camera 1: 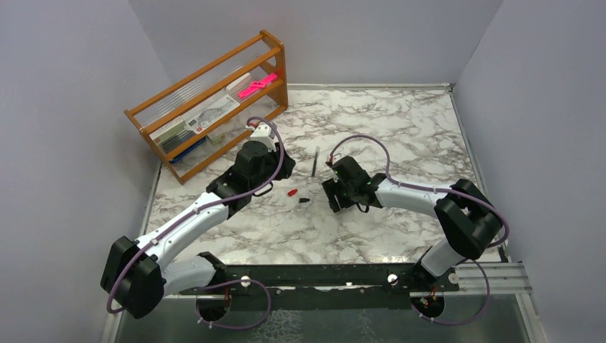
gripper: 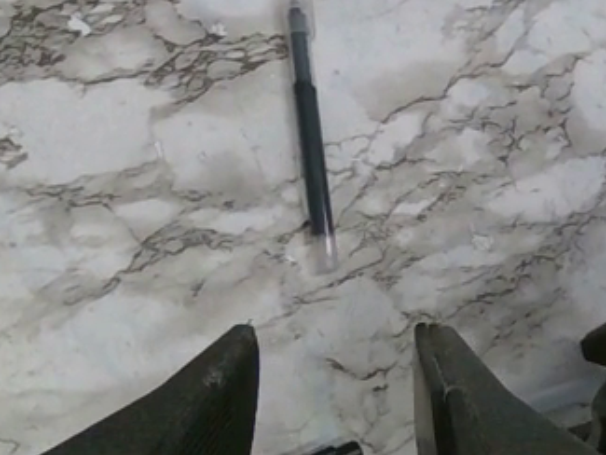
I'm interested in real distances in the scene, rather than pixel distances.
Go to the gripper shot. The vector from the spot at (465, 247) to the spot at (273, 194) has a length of 9.1 cm.
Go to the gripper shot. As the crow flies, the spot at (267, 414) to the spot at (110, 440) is 22.7 cm.
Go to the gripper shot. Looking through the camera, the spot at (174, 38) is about 33.6 cm away.
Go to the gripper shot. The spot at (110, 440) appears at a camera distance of 9.2 cm.
